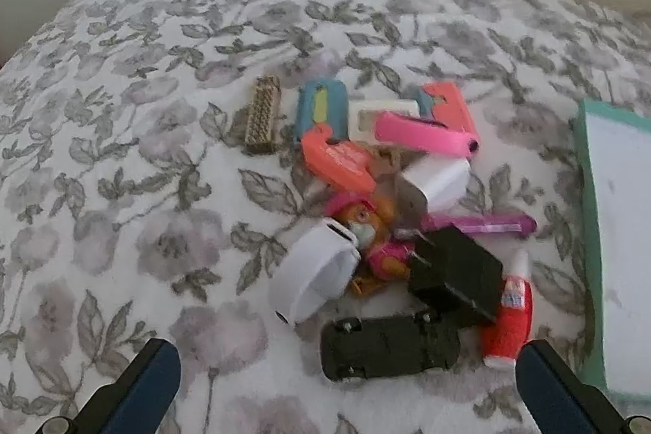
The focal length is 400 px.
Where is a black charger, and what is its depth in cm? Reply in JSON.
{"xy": [455, 276], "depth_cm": 19.7}
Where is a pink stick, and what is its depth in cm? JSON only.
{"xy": [425, 137], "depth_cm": 22.6}
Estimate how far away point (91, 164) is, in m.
0.310
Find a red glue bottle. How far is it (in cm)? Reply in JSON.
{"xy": [510, 322], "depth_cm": 20.7}
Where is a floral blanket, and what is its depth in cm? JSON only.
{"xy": [89, 238], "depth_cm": 27.1}
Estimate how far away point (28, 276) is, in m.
0.256
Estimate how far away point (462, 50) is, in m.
0.351
